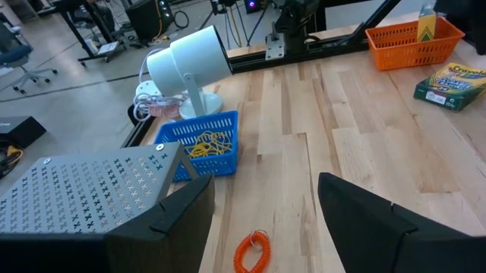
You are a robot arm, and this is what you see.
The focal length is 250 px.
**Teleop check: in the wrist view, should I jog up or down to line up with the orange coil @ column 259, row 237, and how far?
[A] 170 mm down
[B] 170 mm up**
A

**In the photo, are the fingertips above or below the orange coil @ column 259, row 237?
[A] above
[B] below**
A

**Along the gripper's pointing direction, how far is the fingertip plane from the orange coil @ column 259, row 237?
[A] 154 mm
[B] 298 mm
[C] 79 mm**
A

